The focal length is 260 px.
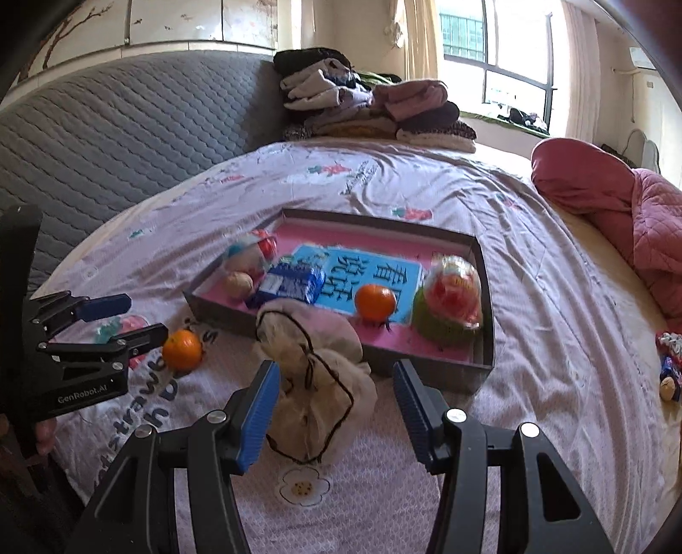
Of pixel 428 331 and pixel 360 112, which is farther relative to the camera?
pixel 360 112

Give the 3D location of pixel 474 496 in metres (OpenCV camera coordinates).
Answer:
(0.033, 0.048, 0.044)

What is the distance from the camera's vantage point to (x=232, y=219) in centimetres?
42.8

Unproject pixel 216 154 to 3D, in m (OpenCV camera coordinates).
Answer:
(-0.487, -0.576, 0.851)

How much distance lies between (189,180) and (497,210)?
2.882 feet

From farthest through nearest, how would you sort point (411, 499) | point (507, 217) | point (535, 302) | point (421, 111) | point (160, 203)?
1. point (421, 111)
2. point (160, 203)
3. point (507, 217)
4. point (535, 302)
5. point (411, 499)

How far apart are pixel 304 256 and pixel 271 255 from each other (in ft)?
0.178

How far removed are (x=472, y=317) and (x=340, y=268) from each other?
168mm

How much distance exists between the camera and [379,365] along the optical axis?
195 millimetres

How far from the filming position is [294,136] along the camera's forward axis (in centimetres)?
115.3

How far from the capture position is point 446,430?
72 millimetres

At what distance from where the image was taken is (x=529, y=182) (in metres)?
0.584

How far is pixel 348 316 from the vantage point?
25.0 centimetres

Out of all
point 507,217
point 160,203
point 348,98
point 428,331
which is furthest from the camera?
point 348,98

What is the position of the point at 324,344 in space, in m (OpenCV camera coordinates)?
(-0.009, 0.029, 0.165)

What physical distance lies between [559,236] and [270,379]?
1.795 ft

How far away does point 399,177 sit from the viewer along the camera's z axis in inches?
22.35

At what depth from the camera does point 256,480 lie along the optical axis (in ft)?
0.459

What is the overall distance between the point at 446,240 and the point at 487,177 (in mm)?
458

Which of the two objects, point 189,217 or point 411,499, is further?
point 189,217

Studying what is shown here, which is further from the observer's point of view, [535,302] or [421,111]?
[421,111]

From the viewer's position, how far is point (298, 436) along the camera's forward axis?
14.7 cm

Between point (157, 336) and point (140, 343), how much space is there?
0.020 meters
